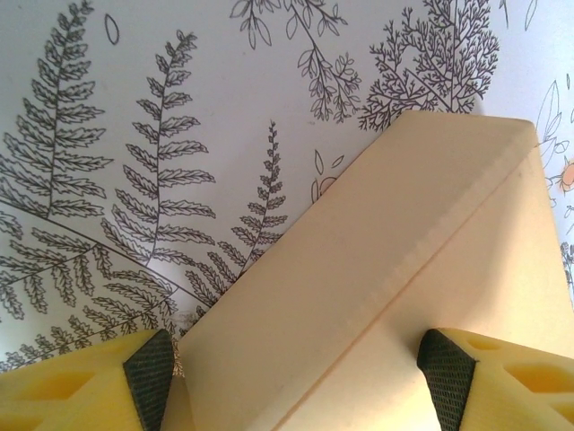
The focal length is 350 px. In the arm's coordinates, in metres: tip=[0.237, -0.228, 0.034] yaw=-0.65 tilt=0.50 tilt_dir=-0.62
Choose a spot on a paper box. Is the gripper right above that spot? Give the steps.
Paper box: pixel (433, 233)
Where the gripper would land: (296, 344)
Error right in the picture ≈ 0.027 m
Error up in the picture ≈ 0.034 m
Picture right, in the arm's axes = (cos(yaw), sin(yaw)) = (cos(-0.65), sin(-0.65)) = (0.796, -0.605)
Picture up, in the arm's axes = (-sin(yaw), cos(yaw)) = (0.605, 0.796)
Move = error right × picture right + error up × picture up = 0.027 × (0.796, -0.605) + 0.034 × (0.605, 0.796) = (0.042, 0.011) m
Goal = tip + move = (0.237, -0.228) + (0.042, 0.011) = (0.279, -0.217) m
Length of the move = √(0.042² + 0.011²) = 0.043 m
Lined up (within 0.02 m)? 0.043 ≥ 0.02, so no
